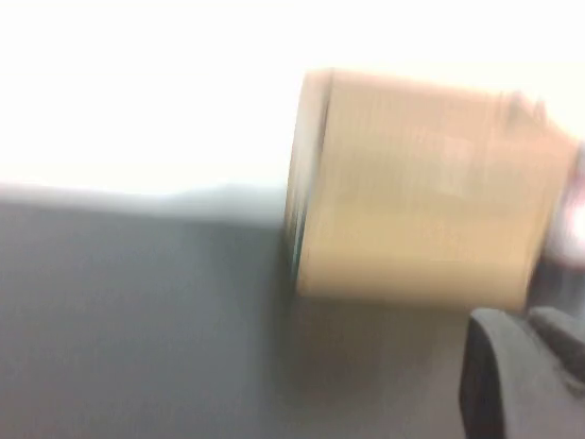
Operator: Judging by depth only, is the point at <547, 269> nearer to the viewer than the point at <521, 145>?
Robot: No
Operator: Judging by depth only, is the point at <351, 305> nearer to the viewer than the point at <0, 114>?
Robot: Yes
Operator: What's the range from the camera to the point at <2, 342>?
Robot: 16.5 in
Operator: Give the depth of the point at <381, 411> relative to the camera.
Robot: 15.8 in
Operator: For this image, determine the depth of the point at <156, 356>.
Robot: 16.7 in
